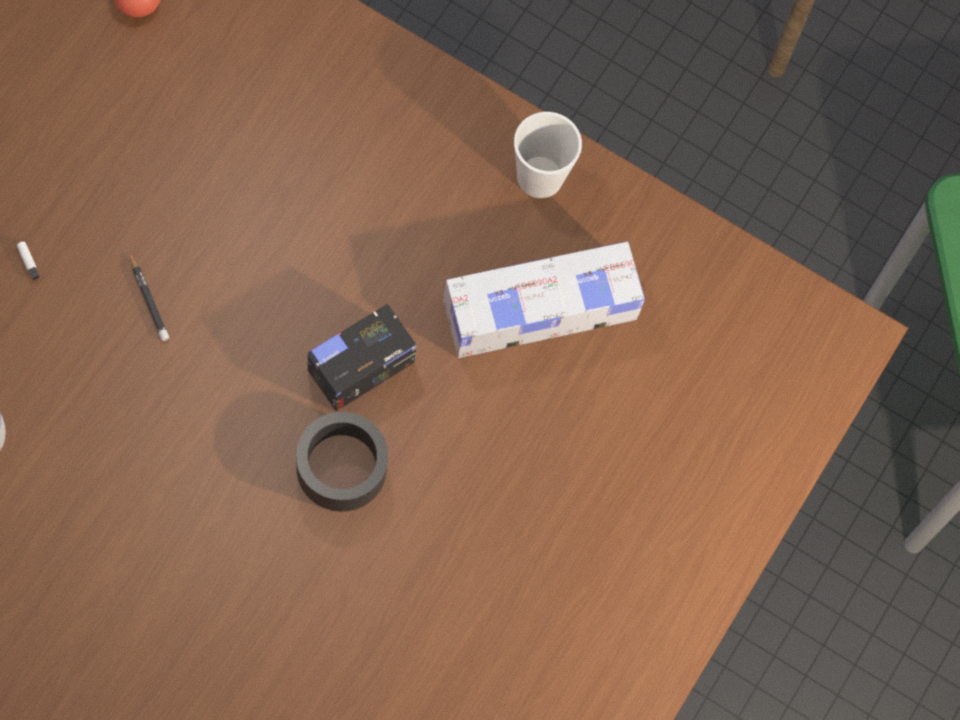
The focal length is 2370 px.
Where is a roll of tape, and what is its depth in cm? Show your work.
Pixel: (339, 428)
Edge pixels: (342, 412), (342, 511)
Apparent size = 511 - 412 = 99 px
Actual size ≈ 10.8 cm
Depth = focal length · actual size / apparent size = 2370 · 10.8 / 99 = 258.5 cm
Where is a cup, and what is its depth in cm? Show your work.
Pixel: (545, 152)
Edge pixels: (521, 187), (563, 116)
Apparent size = √((563 - 521)² + (187 - 116)²) = 82 px
Actual size ≈ 9.7 cm
Depth = focal length · actual size / apparent size = 2370 · 9.7 / 82 = 280.4 cm
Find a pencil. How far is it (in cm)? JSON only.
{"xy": [149, 300], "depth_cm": 266.8}
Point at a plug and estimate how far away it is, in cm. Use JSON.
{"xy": [28, 260], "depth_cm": 267.1}
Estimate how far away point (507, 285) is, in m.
2.641
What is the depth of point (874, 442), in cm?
363.6
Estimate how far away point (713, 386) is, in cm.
269.0
